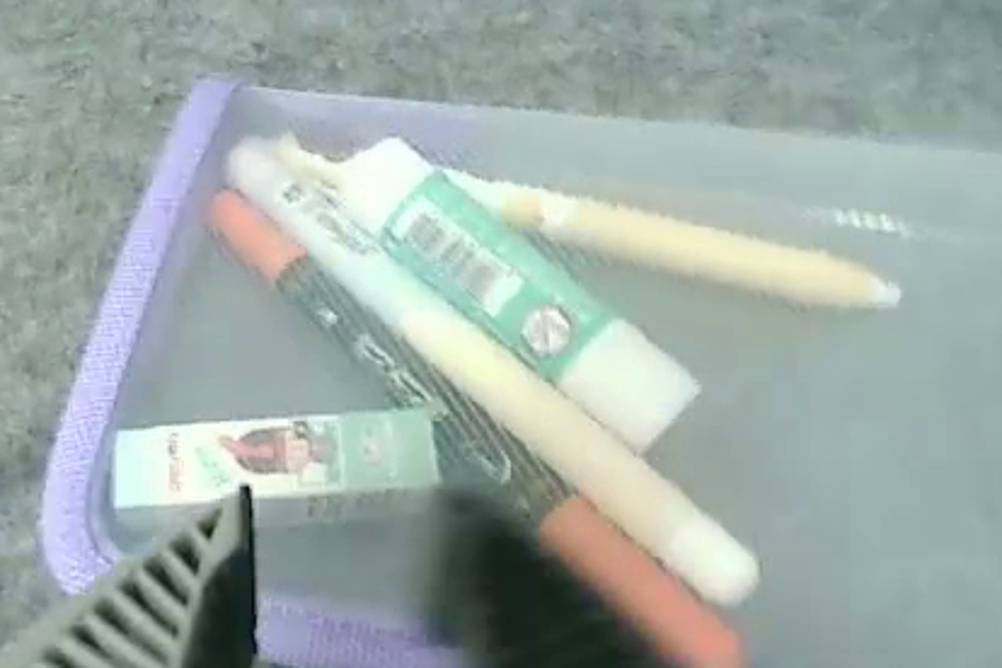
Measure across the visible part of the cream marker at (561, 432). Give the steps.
Real span ≈ 14.9 cm
Endpoints: (233, 150), (747, 592)
Span in pixels = √((747 - 233)² + (592 - 150)²) = 678 px
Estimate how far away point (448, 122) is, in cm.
26.5
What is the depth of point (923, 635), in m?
0.198
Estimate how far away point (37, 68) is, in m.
0.281
